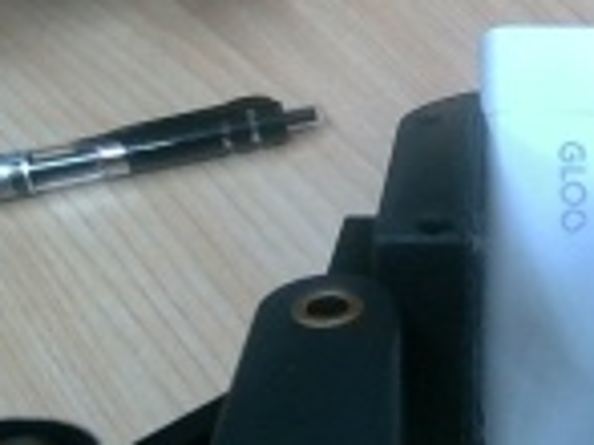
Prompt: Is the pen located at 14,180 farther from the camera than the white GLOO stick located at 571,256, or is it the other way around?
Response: the pen

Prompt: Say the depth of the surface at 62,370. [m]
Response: around 0.221 m

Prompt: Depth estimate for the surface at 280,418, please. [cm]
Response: around 6.2 cm

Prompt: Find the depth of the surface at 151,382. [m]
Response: around 0.217 m

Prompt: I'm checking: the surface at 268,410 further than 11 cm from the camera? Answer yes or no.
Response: no

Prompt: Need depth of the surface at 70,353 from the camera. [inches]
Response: around 8.8 in

